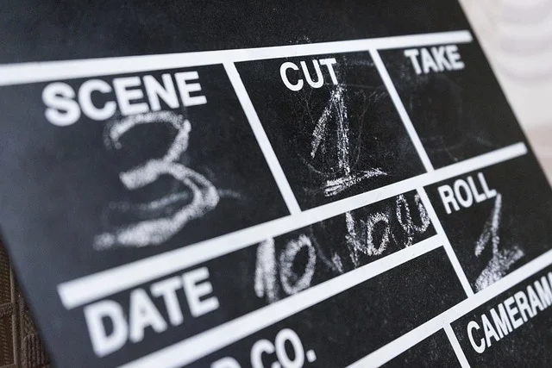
* **Euclidean the printed word date located at 147,312–the scratched chalk mark located at 147,175:** 5 cm
* **the point at 425,7 distance from viewpoint:** 51 cm
* **viewer distance to the printed word date located at 147,312:** 35 cm
* **d(the point at 184,125, the point at 218,185):** 3 cm
